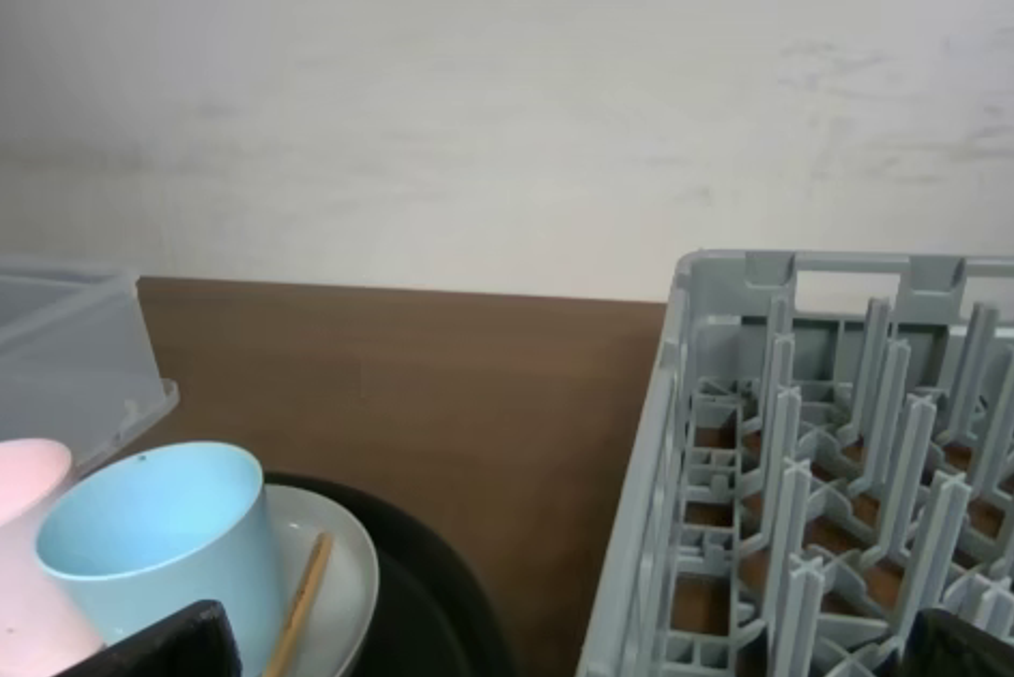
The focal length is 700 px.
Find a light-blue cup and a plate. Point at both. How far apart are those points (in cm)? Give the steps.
Light-blue cup: pixel (153, 538), depth ≈ 27.9 cm
Plate: pixel (306, 514), depth ≈ 36.1 cm
Difference in the image plane ≈ 3.2 cm
Depth difference = 36.1 - 27.9 = 8.2 cm
Straight-line distance = sqrt(difference in the image plane^2 + depth difference^2) = sqrt(3.2^2 + 8.2^2) = 8.8 cm
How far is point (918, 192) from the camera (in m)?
0.529
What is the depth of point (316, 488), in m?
0.380
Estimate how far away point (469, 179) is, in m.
0.618
